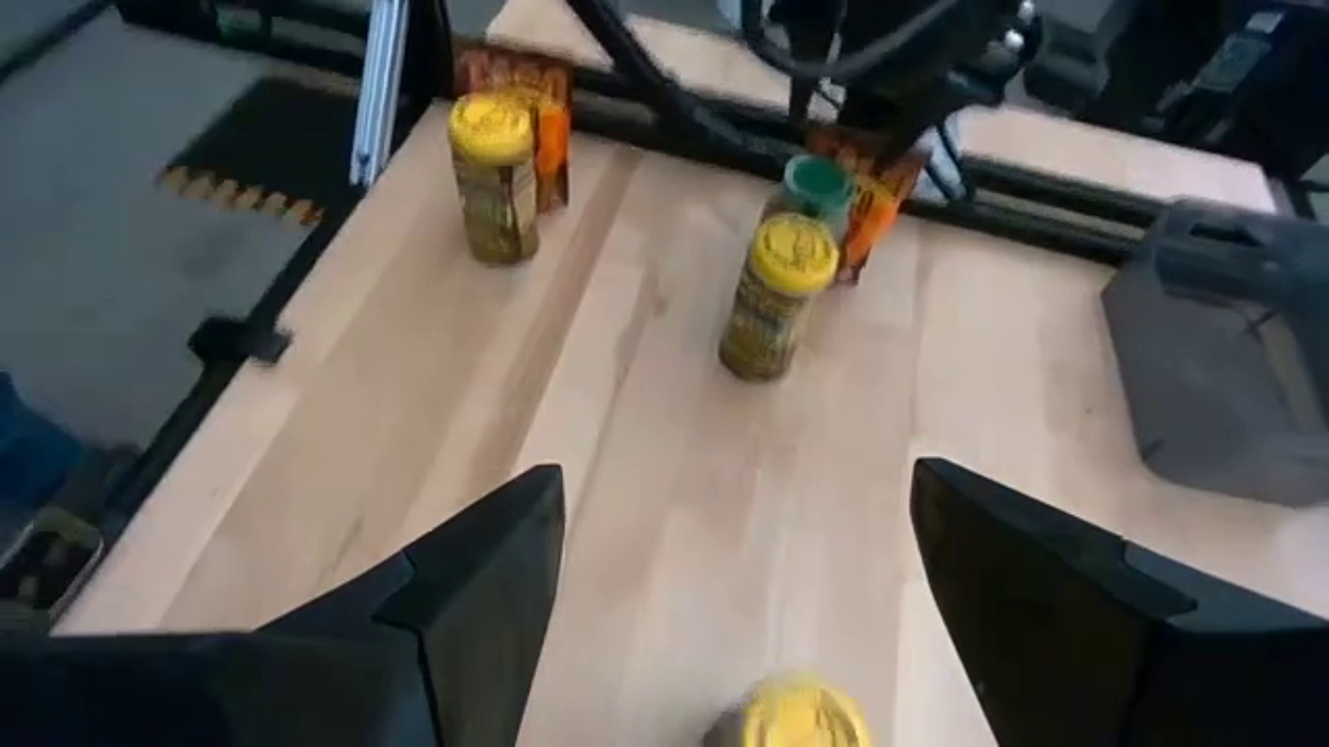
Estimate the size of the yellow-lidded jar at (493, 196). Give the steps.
Actual size ≈ 11.0 cm
Opposite edges: (489, 93), (496, 261)
Size in pixels = sqrt((496 - 489)^2 + (261 - 93)^2) = 168 px
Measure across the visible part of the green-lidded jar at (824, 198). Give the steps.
Actual size ≈ 4.2 cm
Opposite edges: (782, 183), (848, 207)
Size in pixels = sqrt((848 - 782)^2 + (207 - 183)^2) = 70 px
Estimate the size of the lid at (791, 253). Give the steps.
Actual size ≈ 4.8 cm
Opposite edges: (752, 246), (838, 263)
Size in pixels = sqrt((838 - 752)^2 + (263 - 246)^2) = 88 px
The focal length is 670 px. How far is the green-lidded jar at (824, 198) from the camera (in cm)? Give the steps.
Distance from the camera = focal length * actual size / size in pixels = 670 * 4.2 / 70 = 40.2 cm
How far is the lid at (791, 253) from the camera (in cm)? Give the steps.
Distance from the camera = focal length * actual size / size in pixels = 670 * 4.8 / 88 = 36.5 cm
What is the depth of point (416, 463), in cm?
39.2
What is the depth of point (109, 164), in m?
1.595
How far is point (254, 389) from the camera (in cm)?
40.6
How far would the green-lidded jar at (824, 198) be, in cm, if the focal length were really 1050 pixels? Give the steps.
Distance from the camera = focal length * actual size / size in pixels = 1050 * 4.2 / 70 = 63.0 cm
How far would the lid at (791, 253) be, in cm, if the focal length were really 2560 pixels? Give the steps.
Distance from the camera = focal length * actual size / size in pixels = 2560 * 4.8 / 88 = 139.6 cm
